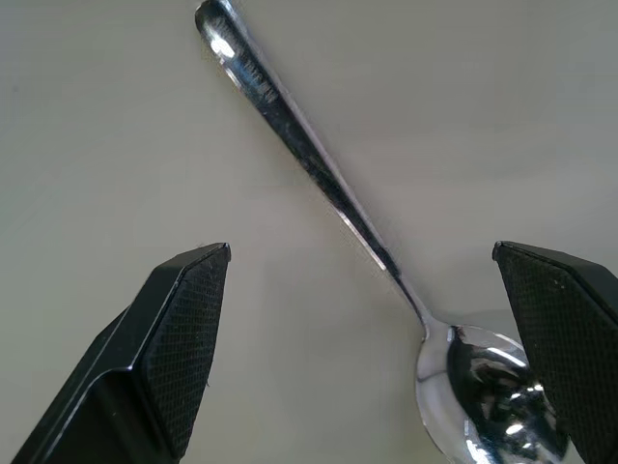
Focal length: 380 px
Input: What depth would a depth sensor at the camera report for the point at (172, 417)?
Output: Approximately 6.6cm.
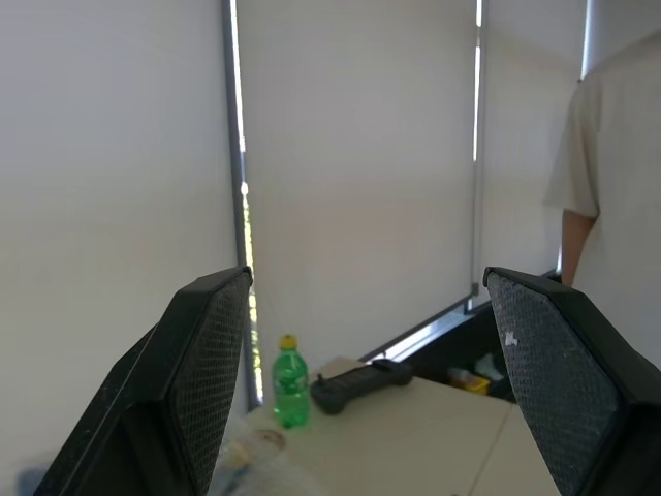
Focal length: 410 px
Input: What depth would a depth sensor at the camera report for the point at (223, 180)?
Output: Approximately 88.2cm.
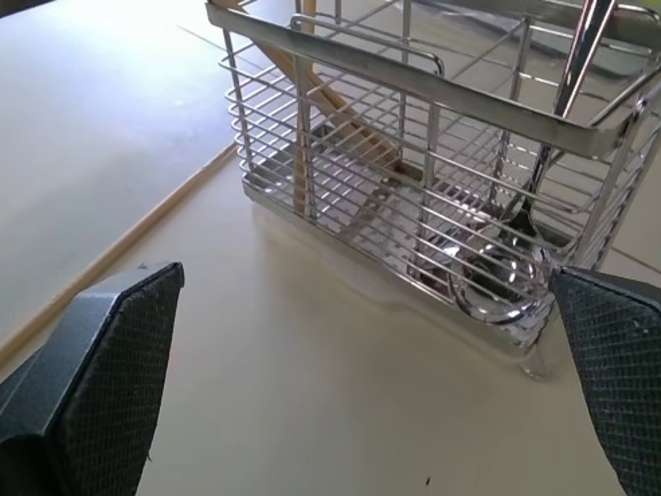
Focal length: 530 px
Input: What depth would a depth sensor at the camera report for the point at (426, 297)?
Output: Approximately 28.6cm.
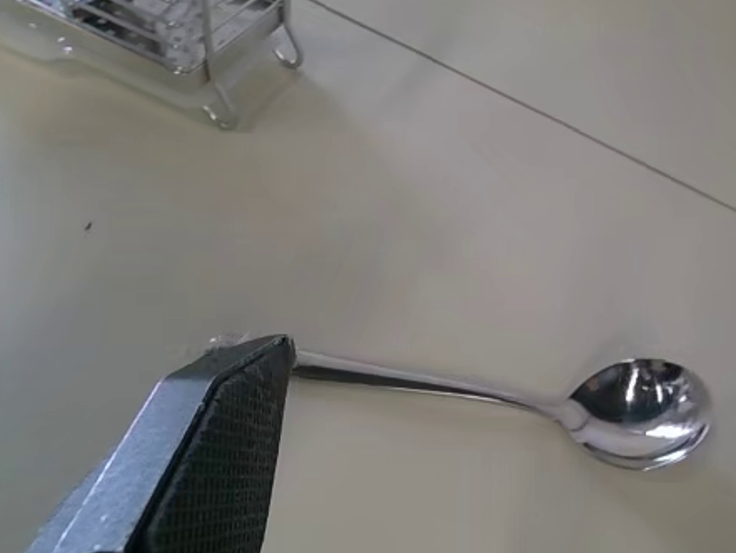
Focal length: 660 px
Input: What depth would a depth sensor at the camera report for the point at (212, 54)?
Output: Approximately 28.4cm.
